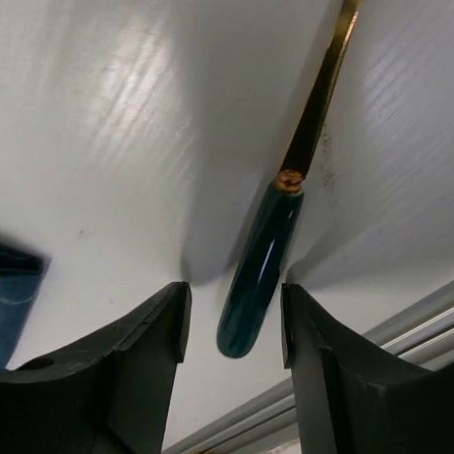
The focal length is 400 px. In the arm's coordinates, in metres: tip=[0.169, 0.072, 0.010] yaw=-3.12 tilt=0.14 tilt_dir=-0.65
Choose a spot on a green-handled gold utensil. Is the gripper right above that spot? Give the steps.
Green-handled gold utensil: pixel (258, 274)
Spot straight below the gripper: (234, 292)
Offset right in the picture ≈ 0.009 m
Offset up in the picture ≈ 0.017 m
Picture right, in the arm's axes = (cos(yaw), sin(yaw)) = (cos(-3.12), sin(-3.12)) = (-1.000, -0.022)
Picture up, in the arm's axes = (-sin(yaw), cos(yaw)) = (0.022, -1.000)
Move = offset right × picture right + offset up × picture up = 0.009 × (-1.000, -0.022) + 0.017 × (0.022, -1.000) = (-0.009, -0.017) m
Goal = tip + move = (0.169, 0.072) + (-0.009, -0.017) = (0.160, 0.055) m
Distance to move = √((-0.009)² + (-0.017)²) = 0.019 m
Lined up (within 0.02 m)? 0.019 < 0.02, so yes
